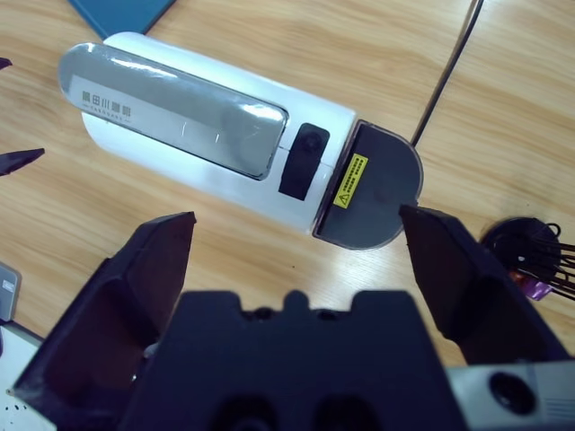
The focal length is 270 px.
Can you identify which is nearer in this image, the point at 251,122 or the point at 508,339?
the point at 508,339

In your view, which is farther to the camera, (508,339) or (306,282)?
(306,282)

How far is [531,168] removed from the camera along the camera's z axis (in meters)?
0.360

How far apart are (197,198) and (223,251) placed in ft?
0.302

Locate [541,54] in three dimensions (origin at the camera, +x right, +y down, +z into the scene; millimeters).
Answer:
(333, -235, 344)

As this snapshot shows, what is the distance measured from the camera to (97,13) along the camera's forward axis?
1.328ft

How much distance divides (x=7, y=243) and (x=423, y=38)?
755 mm

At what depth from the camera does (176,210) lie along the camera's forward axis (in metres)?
0.420

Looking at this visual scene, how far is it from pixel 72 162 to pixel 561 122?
0.733m

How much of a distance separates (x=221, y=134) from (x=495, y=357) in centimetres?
17.7

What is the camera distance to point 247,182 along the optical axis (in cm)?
18.6

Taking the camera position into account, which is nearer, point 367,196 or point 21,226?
point 367,196

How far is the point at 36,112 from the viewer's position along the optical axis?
43.2 cm

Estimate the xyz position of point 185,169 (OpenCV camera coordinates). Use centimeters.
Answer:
(-8.0, -4.3, 19.5)

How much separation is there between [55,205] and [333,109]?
504 mm

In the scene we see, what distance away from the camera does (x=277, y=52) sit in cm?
38.6

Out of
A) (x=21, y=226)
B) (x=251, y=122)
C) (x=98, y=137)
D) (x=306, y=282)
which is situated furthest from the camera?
(x=21, y=226)

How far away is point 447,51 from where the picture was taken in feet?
1.175

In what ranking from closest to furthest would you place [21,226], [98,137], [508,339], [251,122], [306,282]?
1. [508,339]
2. [251,122]
3. [98,137]
4. [306,282]
5. [21,226]

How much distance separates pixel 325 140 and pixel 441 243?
0.108 m

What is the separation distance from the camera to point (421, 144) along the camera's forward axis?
37.4cm

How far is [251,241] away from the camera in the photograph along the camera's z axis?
412mm

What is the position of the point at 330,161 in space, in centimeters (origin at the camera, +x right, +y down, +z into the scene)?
(2.3, -4.4, 17.4)
